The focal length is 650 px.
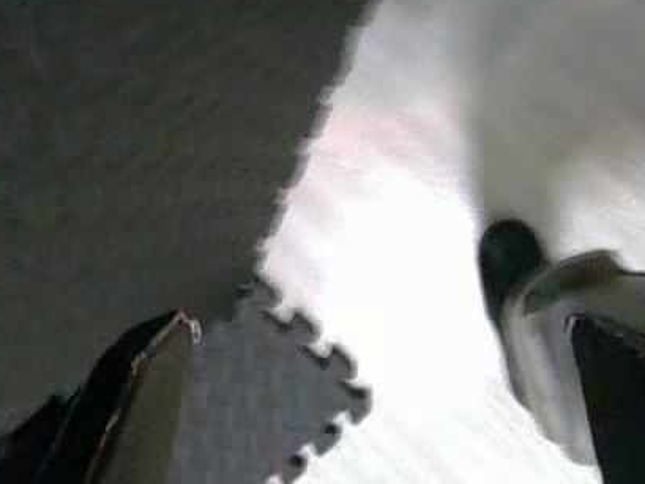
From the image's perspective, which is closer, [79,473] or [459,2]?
[79,473]

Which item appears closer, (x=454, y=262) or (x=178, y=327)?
(x=178, y=327)

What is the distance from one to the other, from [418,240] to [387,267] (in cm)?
4.3

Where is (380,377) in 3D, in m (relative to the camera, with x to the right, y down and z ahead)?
(0.063, 0.146, 0.693)

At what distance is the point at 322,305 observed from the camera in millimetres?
685

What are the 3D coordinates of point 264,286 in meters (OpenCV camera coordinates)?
(-0.060, 0.046, 0.671)

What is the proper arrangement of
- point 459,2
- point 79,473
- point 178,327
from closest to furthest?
point 79,473 < point 178,327 < point 459,2

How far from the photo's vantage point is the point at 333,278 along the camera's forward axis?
2.228ft

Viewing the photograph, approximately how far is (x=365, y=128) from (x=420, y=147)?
5.8 centimetres

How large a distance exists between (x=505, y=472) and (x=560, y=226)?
27.3cm

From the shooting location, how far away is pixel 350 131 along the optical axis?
637 mm

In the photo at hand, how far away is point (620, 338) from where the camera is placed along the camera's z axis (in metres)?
0.099

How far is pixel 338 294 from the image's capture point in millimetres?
681

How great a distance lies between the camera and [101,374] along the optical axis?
0.278ft

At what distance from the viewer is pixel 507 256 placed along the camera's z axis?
0.605 meters

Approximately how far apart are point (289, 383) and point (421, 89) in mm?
331

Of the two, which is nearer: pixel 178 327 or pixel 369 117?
pixel 178 327

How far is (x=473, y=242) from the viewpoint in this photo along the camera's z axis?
2.127 feet

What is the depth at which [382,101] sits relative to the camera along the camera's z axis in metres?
0.628

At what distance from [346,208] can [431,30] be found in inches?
7.60

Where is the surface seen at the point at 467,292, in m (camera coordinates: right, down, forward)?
(0.150, 0.052, 0.662)

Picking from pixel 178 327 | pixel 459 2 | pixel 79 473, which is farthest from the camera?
pixel 459 2

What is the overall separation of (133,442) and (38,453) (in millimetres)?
11
